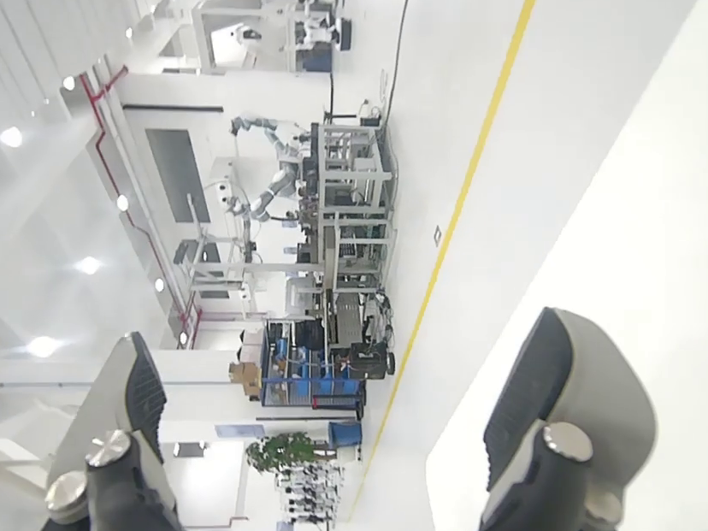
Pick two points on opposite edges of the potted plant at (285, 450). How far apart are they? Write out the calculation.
Physical size ≈ 105.2 cm
Opposite edges: (248, 460), (313, 444)
Size in pixels = sqrt((313 - 248)^2 + (460 - 444)^2) = 67 px
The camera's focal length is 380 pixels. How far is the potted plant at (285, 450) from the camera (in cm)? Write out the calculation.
Depth = focal length * physical size / size in pixels = 380 * 105.2 / 67 = 596.7 cm
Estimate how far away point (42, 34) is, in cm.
379.3
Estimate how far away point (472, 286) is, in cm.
218.3
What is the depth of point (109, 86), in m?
5.406
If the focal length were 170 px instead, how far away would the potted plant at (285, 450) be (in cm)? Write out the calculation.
Depth = focal length * physical size / size in pixels = 170 * 105.2 / 67 = 266.9 cm
